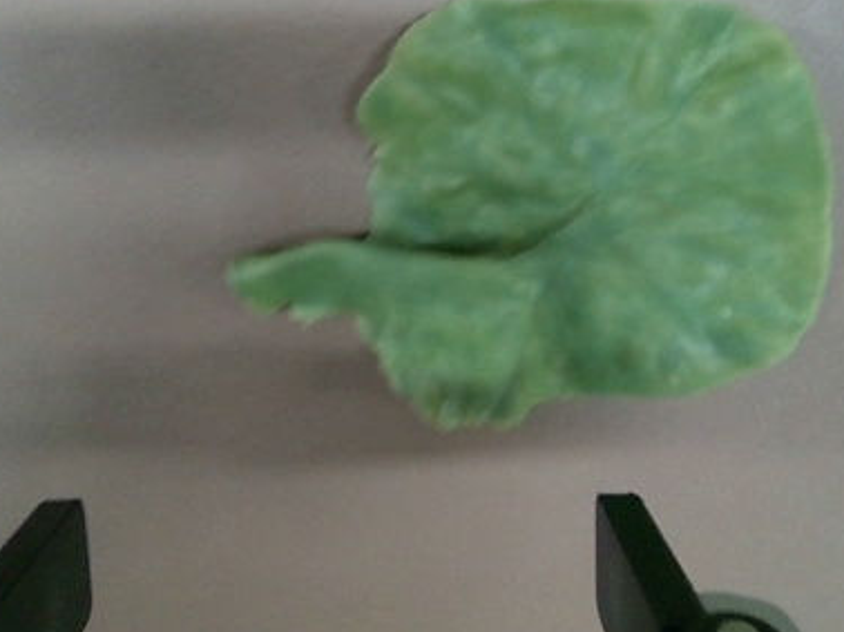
Question: Is the gripper going to be short of the lettuce even after moving 3 centimetres in the direction it points? Reply YES or NO.
Answer: YES.

Question: What vertical jog, in the end effector's frame, puts the fingertips in line with the lettuce? Roughly is fine. Say it as you would aloud.
Answer: Up by five centimetres.

Question: How far do I need to slide sideways to line up with the lettuce? Roughly is fine. Say it as you would aloud.
Answer: Right by six centimetres.

